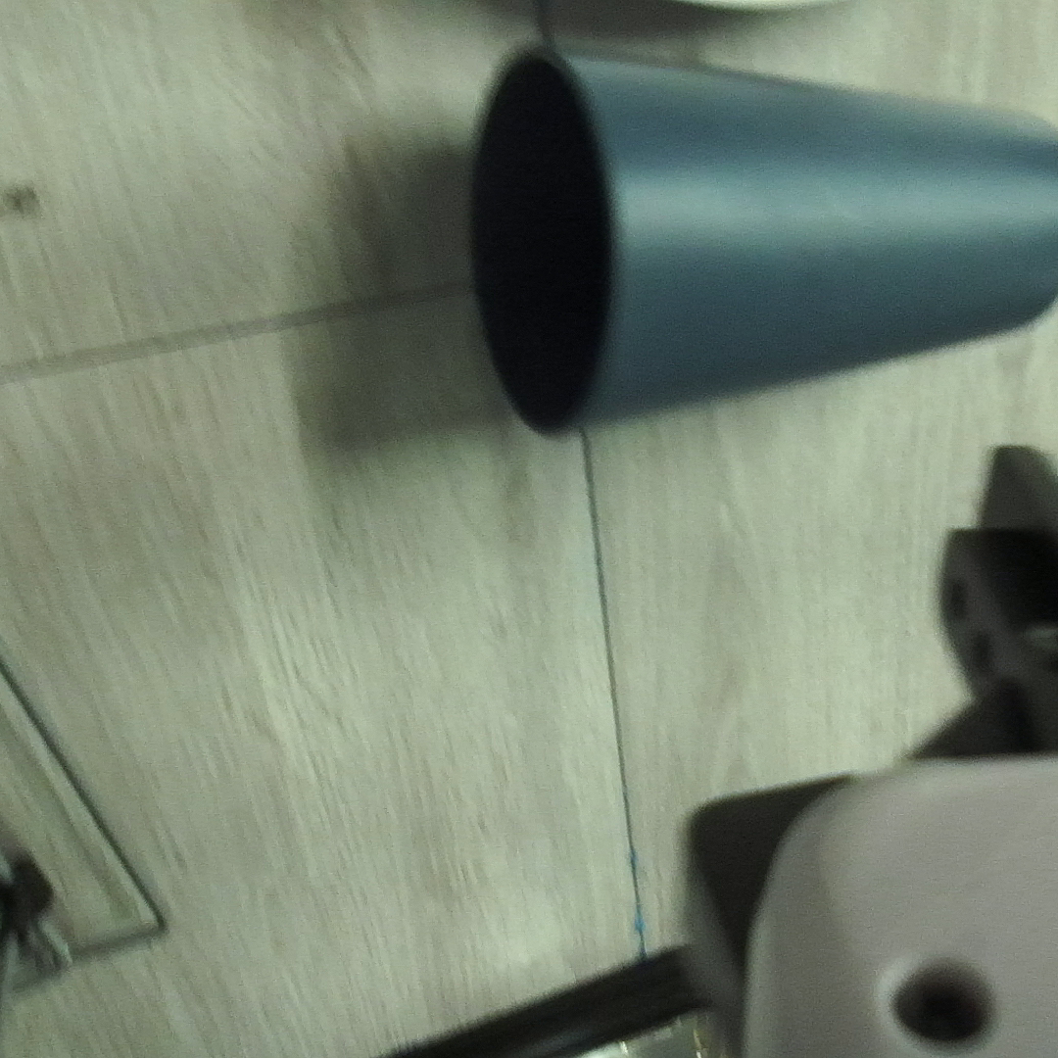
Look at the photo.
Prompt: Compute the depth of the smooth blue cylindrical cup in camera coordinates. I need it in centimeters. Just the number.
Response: 22.2

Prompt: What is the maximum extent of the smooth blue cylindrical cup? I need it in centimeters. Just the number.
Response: 15.7

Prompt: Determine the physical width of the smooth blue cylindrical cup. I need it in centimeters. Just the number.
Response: 7.0

